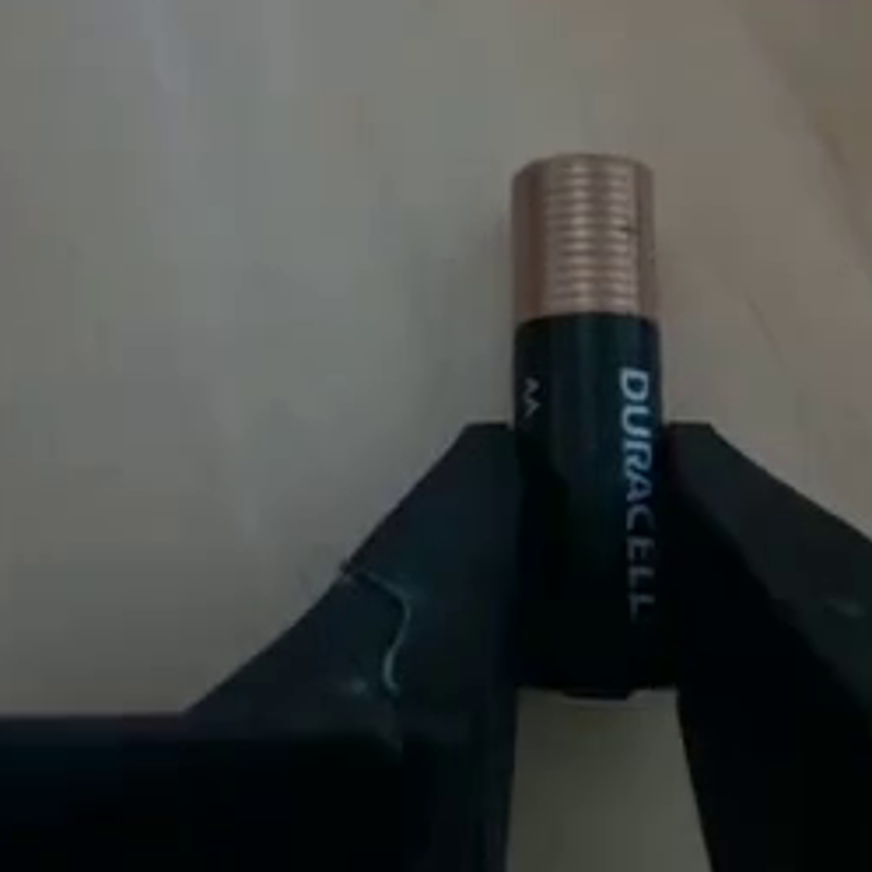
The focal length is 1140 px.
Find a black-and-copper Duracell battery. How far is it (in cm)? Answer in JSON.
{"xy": [586, 334], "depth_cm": 10.0}
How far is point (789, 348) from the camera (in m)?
0.111
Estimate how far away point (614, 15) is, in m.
0.119
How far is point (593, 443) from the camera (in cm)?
9.6
